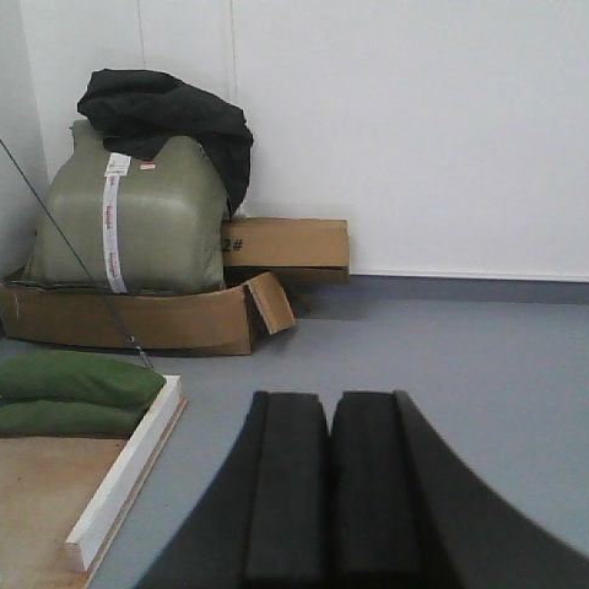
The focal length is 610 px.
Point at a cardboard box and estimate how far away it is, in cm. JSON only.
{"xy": [303, 250], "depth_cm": 215.7}
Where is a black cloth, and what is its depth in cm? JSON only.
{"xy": [140, 107], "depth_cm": 200.5}
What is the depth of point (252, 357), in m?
2.02
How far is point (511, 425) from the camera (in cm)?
166.3
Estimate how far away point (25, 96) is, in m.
2.26
